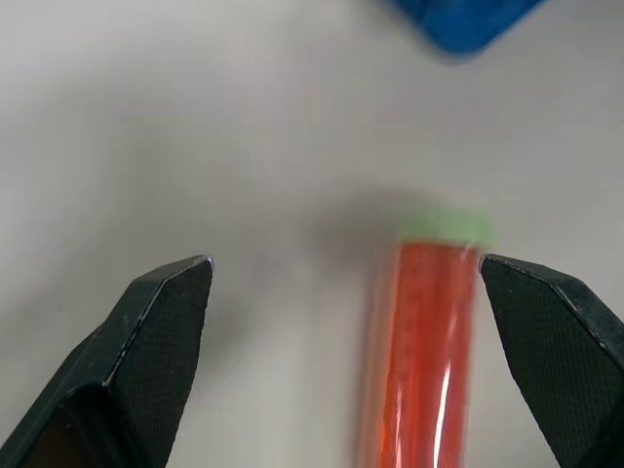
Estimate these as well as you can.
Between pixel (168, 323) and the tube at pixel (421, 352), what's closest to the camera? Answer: Pixel (168, 323)
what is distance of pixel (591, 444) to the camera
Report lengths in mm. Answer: Roughly 62 mm
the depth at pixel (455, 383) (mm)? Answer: Roughly 127 mm
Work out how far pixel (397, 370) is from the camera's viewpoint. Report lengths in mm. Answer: Roughly 133 mm
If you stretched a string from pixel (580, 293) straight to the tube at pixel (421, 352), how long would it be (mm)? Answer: Roughly 67 mm
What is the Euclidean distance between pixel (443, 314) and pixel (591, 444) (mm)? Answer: Roughly 67 mm
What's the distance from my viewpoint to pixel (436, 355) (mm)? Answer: Roughly 128 mm
